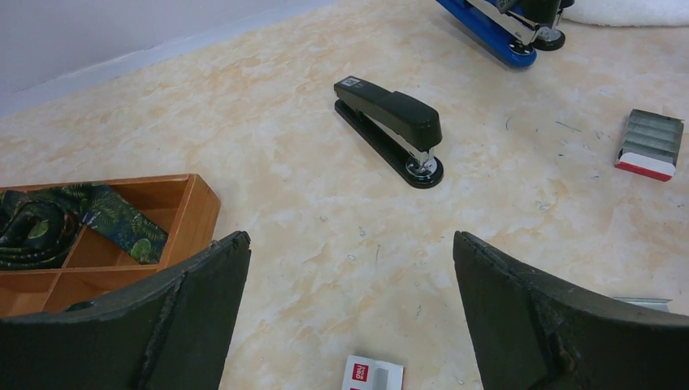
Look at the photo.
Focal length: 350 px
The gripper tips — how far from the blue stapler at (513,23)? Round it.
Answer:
35 cm
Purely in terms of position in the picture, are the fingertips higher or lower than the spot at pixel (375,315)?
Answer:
higher
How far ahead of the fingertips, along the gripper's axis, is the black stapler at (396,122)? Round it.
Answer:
16 cm
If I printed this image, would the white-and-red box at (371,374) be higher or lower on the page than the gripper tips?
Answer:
lower
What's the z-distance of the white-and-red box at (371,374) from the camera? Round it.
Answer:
23 cm
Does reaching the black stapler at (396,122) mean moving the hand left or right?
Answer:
right
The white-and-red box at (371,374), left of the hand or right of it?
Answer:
right
